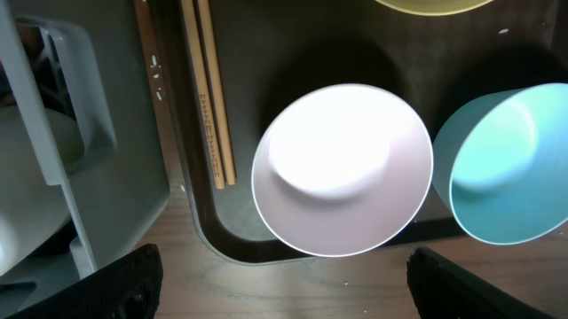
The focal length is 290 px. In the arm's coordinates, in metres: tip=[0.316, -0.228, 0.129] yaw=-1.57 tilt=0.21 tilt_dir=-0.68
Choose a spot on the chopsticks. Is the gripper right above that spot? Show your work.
Chopsticks: pixel (209, 97)
Going straight down, the gripper lands at: (264, 166)
Error right in the image ≈ -0.036 m
Error up in the image ≈ 0.043 m
Image right, in the arm's axes = (cos(yaw), sin(yaw)) = (cos(-1.57), sin(-1.57)) = (0.001, -1.000)
Image up, in the arm's axes = (-sin(yaw), cos(yaw)) = (1.000, 0.001)
Move = error right * image right + error up * image up = -0.036 * (0.001, -1.000) + 0.043 * (1.000, 0.001) = (0.043, 0.036) m
New position = tip + move = (0.316, -0.228) + (0.043, 0.036) = (0.359, -0.192) m
Distance to move = sqrt(0.043^2 + 0.036^2) = 0.056 m
Lined up (within 0.02 m)? 0.056 >= 0.02, so no
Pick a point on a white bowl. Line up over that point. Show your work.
White bowl: pixel (342, 168)
Going straight down, the gripper lands at: (264, 166)
Error right in the image ≈ 0.064 m
Error up in the image ≈ -0.013 m
Image right, in the arm's axes = (cos(yaw), sin(yaw)) = (cos(-1.57), sin(-1.57)) = (0.001, -1.000)
Image up, in the arm's axes = (-sin(yaw), cos(yaw)) = (1.000, 0.001)
Move = error right * image right + error up * image up = 0.064 * (0.001, -1.000) + (-0.013) * (1.000, 0.001) = (-0.013, -0.064) m
New position = tip + move = (0.316, -0.228) + (-0.013, -0.064) = (0.303, -0.292) m
Distance to move = sqrt((-0.013)^2 + (-0.064)^2) = 0.065 m
Lined up before moving (within 0.02 m)? 0.065 >= 0.02, so no
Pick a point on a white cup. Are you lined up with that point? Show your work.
White cup: pixel (27, 185)
Going straight down, the gripper lands at: (264, 166)
Error right in the image ≈ -0.114 m
Error up in the image ≈ 0.008 m (measured parallel to the ground, though from here the point appears below the landing spot)
Image right, in the arm's axes = (cos(yaw), sin(yaw)) = (cos(-1.57), sin(-1.57)) = (0.001, -1.000)
Image up, in the arm's axes = (-sin(yaw), cos(yaw)) = (1.000, 0.001)
Move = error right * image right + error up * image up = -0.114 * (0.001, -1.000) + 0.008 * (1.000, 0.001) = (0.008, 0.114) m
New position = tip + move = (0.316, -0.228) + (0.008, 0.114) = (0.324, -0.114) m
Distance to move = sqrt(0.008^2 + 0.114^2) = 0.114 m
Lined up (within 0.02 m)? 0.114 >= 0.02, so no
